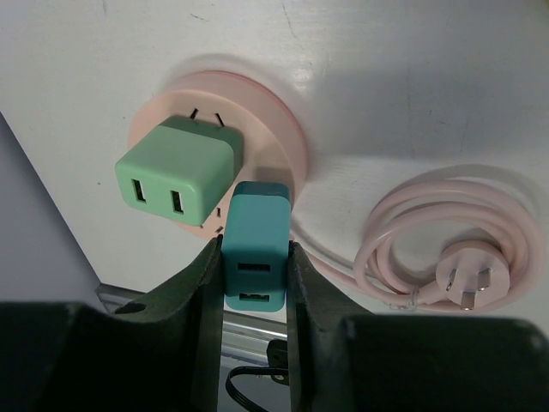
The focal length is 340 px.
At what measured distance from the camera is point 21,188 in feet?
0.920

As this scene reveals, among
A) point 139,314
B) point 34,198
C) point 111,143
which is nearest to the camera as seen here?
point 139,314

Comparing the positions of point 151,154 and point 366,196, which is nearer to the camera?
point 151,154

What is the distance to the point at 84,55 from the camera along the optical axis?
0.196 meters

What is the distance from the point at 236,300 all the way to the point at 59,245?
267 millimetres

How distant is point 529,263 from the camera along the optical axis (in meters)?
0.179

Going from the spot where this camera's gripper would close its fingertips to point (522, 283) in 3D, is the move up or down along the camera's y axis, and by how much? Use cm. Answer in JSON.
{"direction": "down", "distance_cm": 2.3}

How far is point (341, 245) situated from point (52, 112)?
22.0cm

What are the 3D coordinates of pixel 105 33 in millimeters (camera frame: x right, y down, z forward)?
(-93, -97, 184)

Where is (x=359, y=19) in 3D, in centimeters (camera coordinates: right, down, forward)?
(3.8, -8.3, 14.6)

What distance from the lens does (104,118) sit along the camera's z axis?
221 millimetres

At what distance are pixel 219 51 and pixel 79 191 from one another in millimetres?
182

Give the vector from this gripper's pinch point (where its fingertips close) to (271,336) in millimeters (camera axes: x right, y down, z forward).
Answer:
(4, 104, 167)

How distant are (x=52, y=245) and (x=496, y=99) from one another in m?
0.361

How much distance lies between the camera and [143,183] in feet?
0.458

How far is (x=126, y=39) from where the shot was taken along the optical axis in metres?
0.183

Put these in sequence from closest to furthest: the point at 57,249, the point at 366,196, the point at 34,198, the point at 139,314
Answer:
1. the point at 139,314
2. the point at 366,196
3. the point at 34,198
4. the point at 57,249

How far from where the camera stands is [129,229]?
288 mm

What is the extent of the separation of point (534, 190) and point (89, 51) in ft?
0.835

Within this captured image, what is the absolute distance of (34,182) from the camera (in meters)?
0.287

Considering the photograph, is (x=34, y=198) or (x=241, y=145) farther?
(x=34, y=198)

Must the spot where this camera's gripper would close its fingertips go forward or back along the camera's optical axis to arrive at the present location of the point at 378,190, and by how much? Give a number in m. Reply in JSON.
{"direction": "forward", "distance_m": 0.045}

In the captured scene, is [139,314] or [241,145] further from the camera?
[241,145]

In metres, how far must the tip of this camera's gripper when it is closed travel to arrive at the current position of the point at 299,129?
0.073

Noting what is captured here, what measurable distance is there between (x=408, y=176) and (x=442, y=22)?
2.96 inches

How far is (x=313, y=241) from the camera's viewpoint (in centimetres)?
23.4

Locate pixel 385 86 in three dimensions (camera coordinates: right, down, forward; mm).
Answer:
(54, -58, 159)
